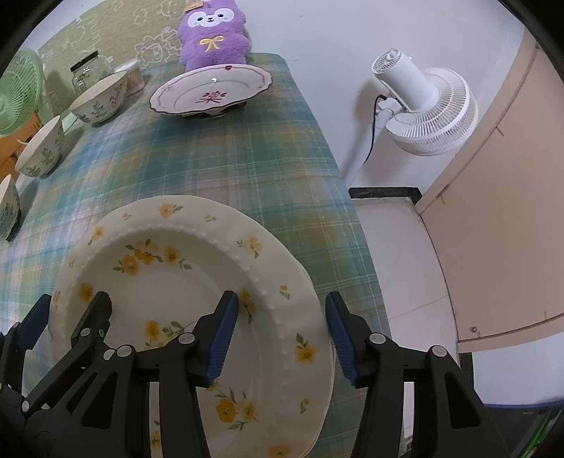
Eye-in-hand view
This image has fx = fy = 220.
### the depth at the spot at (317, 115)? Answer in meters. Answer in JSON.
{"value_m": 0.596}

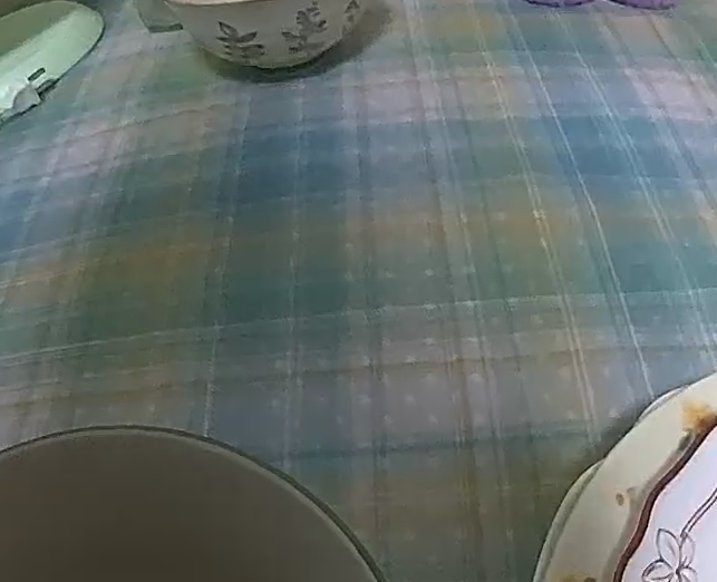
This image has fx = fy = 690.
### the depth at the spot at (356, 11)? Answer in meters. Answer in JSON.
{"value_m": 0.365}

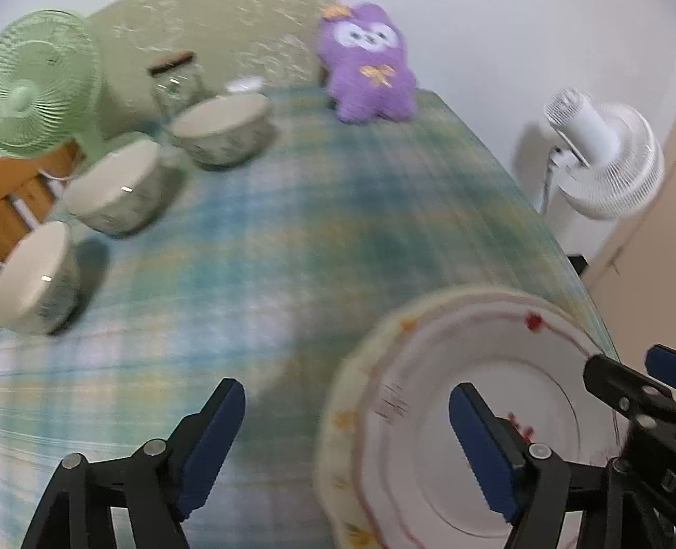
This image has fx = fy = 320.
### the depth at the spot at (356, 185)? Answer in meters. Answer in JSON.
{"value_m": 0.332}

